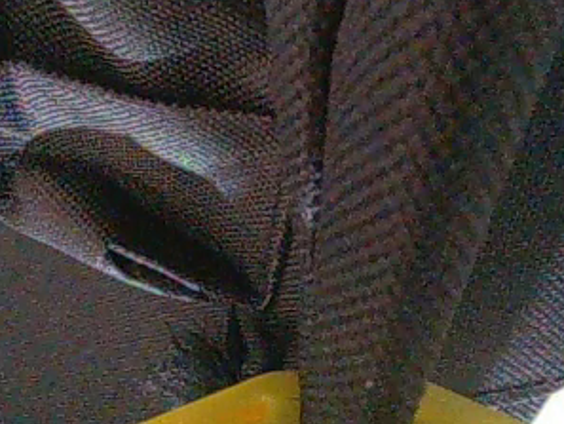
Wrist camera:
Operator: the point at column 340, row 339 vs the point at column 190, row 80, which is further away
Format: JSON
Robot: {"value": "point at column 190, row 80"}
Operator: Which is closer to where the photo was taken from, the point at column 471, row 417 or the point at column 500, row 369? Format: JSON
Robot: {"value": "point at column 471, row 417"}
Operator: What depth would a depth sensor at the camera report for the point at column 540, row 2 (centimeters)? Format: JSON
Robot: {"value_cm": 5.2}
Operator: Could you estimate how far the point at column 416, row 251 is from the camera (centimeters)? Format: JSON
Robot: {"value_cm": 6.2}
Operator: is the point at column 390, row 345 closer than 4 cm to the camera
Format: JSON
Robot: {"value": false}
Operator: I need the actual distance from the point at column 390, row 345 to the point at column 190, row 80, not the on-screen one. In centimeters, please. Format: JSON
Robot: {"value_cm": 7.4}
